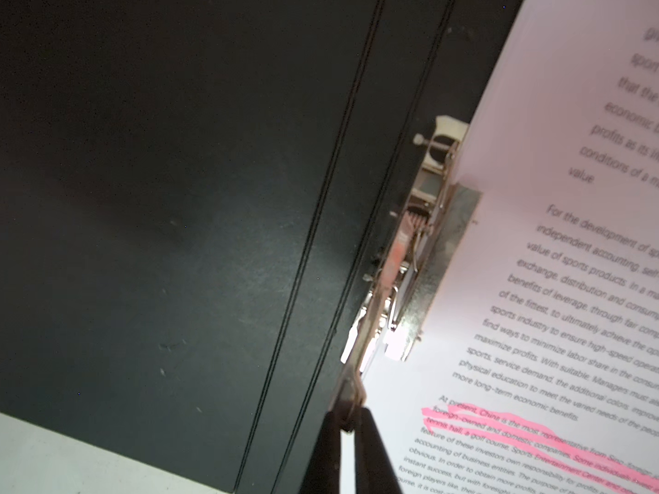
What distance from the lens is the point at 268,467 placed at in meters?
0.168

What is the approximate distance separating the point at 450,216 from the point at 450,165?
0.017 m

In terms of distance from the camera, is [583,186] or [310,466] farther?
[583,186]

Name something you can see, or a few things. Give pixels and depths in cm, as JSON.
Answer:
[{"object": "open folder", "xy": [111, 166], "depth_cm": 12.3}, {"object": "files", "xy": [626, 271], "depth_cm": 10.8}, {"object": "thin clip lever", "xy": [361, 348], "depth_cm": 12.0}]

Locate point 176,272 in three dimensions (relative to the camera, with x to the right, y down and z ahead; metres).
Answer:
(-0.064, 0.010, 0.134)

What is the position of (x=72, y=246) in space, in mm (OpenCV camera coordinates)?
(-109, 0, 137)

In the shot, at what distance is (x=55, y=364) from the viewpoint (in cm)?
16.3

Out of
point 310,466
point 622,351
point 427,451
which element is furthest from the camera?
point 427,451

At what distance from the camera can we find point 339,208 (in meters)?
0.116

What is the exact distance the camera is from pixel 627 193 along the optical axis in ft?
0.329

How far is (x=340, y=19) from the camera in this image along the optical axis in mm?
96

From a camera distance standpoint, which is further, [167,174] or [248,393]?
[248,393]

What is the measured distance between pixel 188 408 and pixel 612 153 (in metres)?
0.207

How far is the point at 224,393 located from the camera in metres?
0.154

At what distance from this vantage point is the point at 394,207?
0.113 m

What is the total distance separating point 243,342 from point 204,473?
0.302 feet

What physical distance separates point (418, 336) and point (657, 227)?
9.2 centimetres

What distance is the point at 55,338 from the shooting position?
0.513 feet
